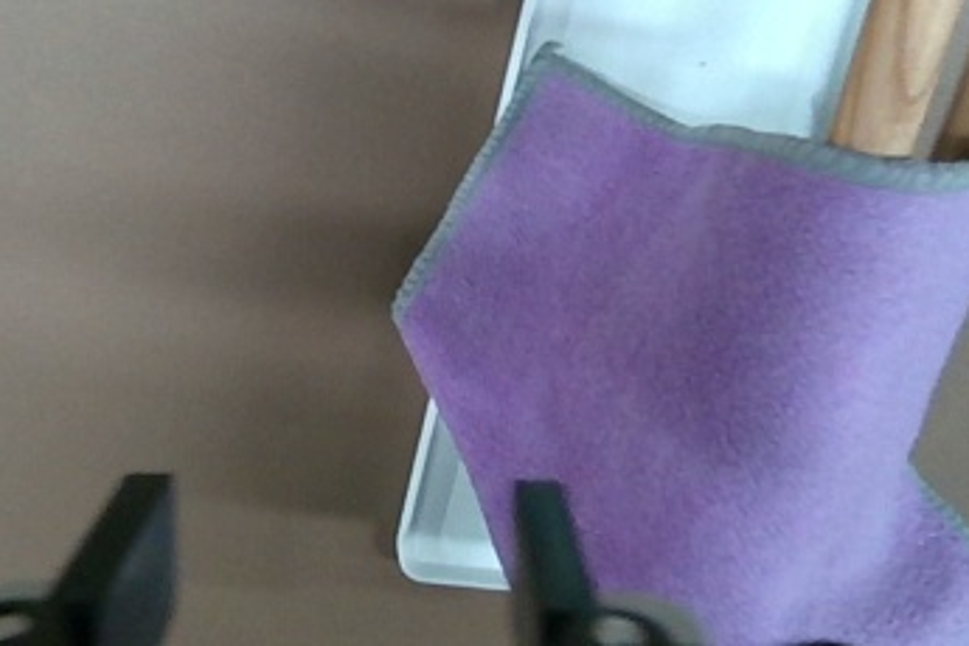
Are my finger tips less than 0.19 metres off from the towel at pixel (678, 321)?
Yes
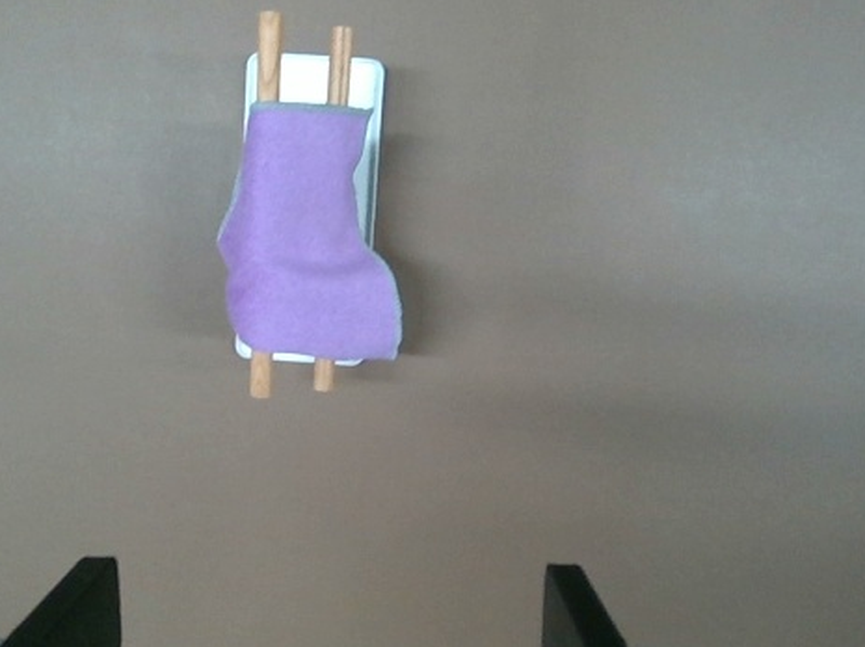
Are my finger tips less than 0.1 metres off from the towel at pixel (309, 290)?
No
